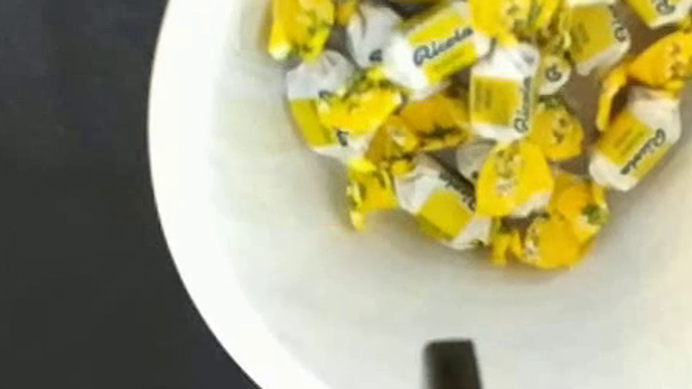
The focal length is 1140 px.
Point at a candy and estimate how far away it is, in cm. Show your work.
Position in the image: (433, 49)
Edges: (386, 74), (472, 24)
Span in the image = √((472 − 386)² + (74 − 24)²) = 99 px
Physical span ≈ 2.2 cm
Depth = focal length × physical span / span in the image = 1140 × 2.2 / 99 = 25.3 cm
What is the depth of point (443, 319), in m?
0.279
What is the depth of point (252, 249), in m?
0.238
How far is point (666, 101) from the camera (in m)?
0.275
